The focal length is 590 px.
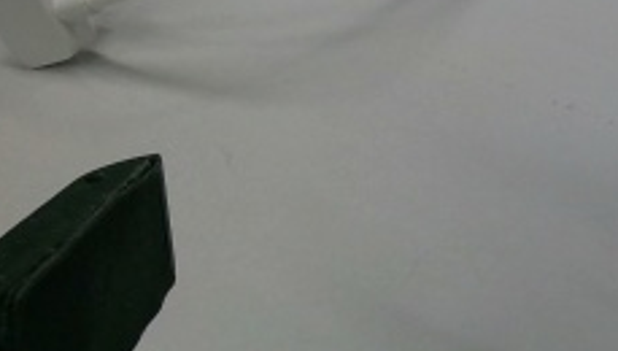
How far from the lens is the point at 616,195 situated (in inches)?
6.42

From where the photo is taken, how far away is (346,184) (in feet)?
0.61

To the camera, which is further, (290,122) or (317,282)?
(290,122)

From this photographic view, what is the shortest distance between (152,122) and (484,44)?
0.426 ft

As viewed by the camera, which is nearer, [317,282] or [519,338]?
[519,338]

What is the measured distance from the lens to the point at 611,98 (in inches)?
7.42

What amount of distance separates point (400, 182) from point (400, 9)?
9.8cm

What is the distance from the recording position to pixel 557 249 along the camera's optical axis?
0.16 metres

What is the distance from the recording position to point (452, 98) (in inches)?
8.02

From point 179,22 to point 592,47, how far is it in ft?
0.58

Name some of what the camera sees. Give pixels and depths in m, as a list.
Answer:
- plug (31, 17): 0.246 m

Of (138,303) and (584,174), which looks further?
(584,174)

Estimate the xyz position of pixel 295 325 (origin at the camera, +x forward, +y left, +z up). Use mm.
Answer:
(159, 3, -39)

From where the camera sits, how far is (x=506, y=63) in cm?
21.1

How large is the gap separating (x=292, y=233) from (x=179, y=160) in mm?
55

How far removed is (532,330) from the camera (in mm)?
143

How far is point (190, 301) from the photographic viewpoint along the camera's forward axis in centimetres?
17.0

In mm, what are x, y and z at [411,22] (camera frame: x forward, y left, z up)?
(239, -43, 64)
